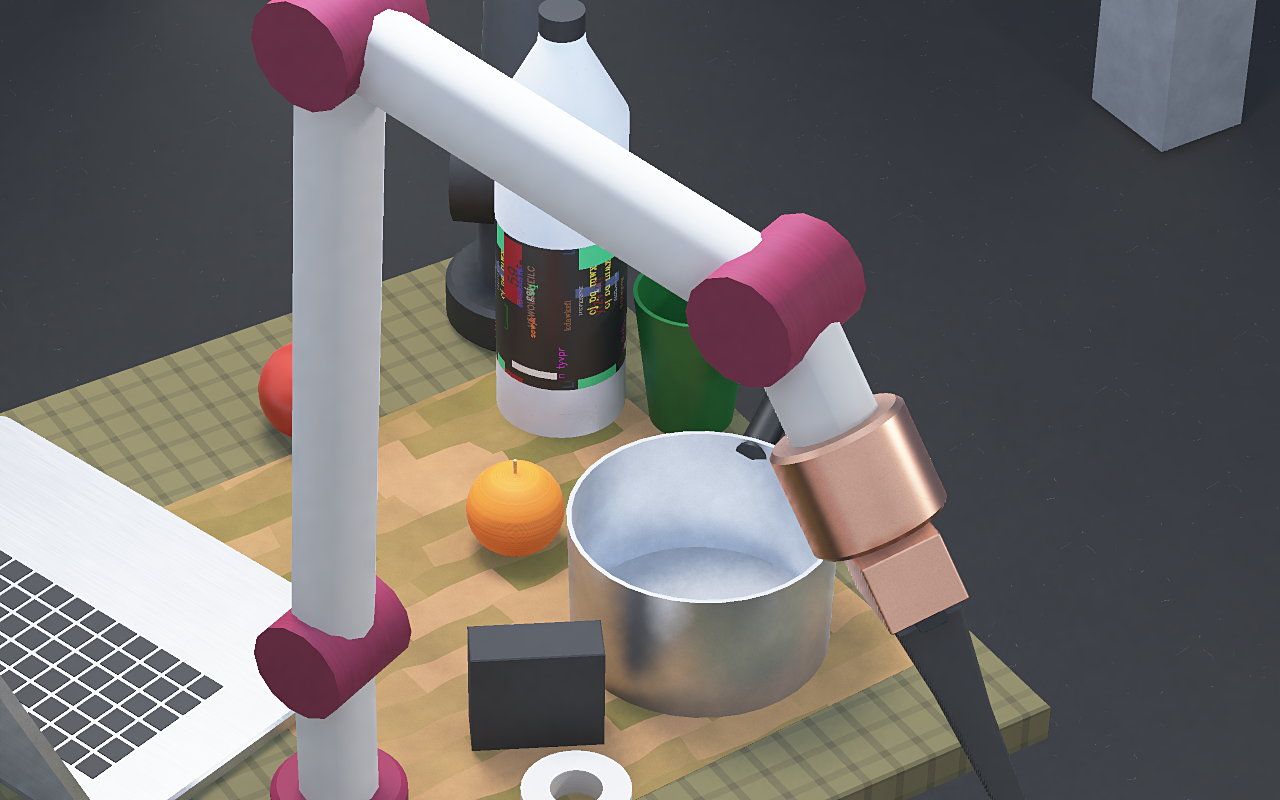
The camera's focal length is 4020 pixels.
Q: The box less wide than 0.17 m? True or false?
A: true
